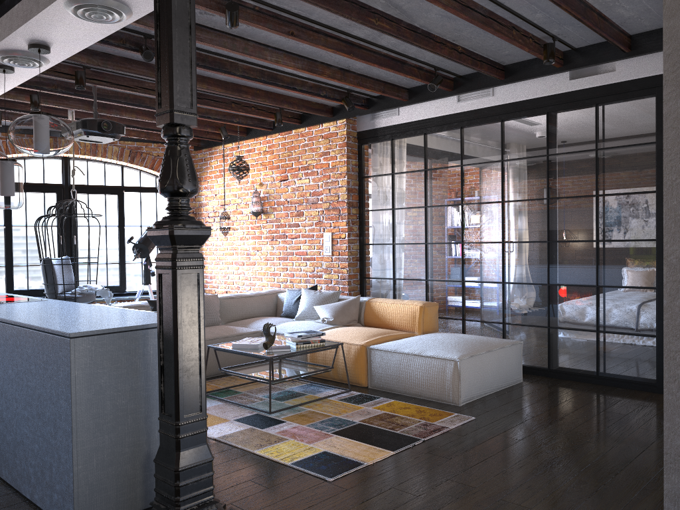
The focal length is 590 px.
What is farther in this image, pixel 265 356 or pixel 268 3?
pixel 265 356

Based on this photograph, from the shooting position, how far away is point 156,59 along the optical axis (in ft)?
7.98

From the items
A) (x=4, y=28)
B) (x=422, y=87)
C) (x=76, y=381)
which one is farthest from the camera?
(x=422, y=87)

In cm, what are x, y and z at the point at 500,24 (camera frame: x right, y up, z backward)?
(109, 159, -400)

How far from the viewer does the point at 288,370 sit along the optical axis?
4.66 meters

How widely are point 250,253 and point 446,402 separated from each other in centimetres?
402

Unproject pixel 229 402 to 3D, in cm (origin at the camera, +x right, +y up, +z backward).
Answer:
(-82, -107, -439)

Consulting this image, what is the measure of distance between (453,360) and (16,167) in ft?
10.9

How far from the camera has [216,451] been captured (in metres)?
3.41

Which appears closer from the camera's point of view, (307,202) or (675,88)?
(675,88)

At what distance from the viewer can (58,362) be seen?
2473 millimetres

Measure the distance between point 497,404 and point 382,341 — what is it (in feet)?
3.74

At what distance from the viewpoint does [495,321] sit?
5.52m

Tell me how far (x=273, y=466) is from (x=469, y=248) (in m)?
3.23

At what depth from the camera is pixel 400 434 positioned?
3635 millimetres

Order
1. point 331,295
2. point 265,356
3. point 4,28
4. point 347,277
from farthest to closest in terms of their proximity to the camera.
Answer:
1. point 347,277
2. point 331,295
3. point 265,356
4. point 4,28

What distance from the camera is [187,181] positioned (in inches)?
94.5

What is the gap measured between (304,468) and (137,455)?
0.90 metres

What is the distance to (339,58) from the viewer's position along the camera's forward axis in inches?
191

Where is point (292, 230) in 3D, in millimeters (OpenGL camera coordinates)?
(-573, 347, -7110)

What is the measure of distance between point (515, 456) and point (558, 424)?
0.73 m

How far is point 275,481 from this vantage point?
117 inches

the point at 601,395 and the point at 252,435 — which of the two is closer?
the point at 252,435
